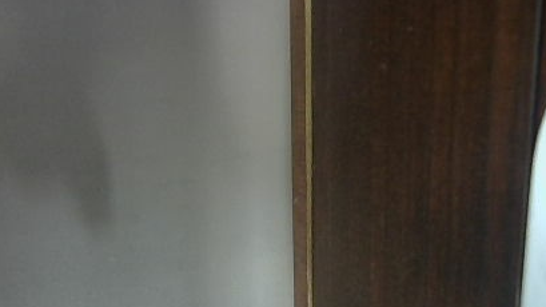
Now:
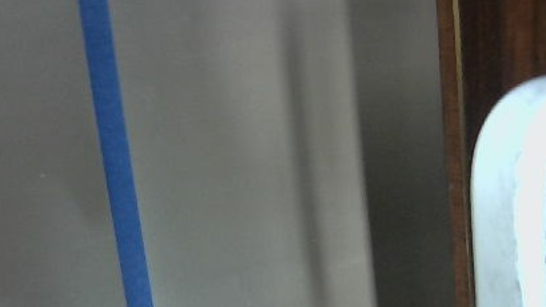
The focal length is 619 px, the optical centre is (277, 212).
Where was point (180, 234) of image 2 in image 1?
out of view
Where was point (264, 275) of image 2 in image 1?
[43, 299]
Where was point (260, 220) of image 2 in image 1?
[38, 233]
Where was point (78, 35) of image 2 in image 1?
out of view
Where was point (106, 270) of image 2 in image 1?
out of view
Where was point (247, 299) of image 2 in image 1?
out of view
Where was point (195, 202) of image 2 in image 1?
out of view
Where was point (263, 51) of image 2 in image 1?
[48, 24]
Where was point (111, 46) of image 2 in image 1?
out of view
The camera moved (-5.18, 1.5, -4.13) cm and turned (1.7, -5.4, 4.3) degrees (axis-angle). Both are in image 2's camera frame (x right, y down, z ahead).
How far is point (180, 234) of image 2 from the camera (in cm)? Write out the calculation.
Match in image 1: out of view, so can't triangulate
Depth ≈ 24.0 cm
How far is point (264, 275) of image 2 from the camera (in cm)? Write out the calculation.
Match in image 1: (43, 299)
Lens distortion: small
With the camera's turn undone = (43, 299) rotated by (-1.7, 5.4, -4.3) degrees = (114, 330)
Disparity in x = 114 - 264 = -150 px
Pixels from centre = 114 - 277 = -163 px
Depth = (focal length × move right - pixels from centre × move ahead) / disparity = (619 × (-5.18) - (-163) × (-4.13)) / (-150) = (-3206.42 - 673.19) / (-150) = -3879.61 / (-150) = 25.9 cm
